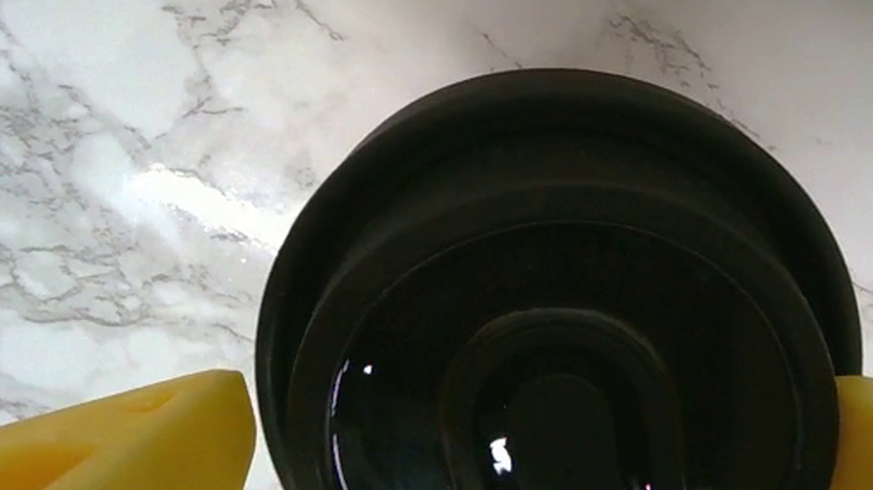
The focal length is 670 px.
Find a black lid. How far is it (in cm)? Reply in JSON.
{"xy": [559, 322], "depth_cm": 8.3}
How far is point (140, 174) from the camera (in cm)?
20.4
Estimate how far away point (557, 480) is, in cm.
8.5
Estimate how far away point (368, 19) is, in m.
0.19
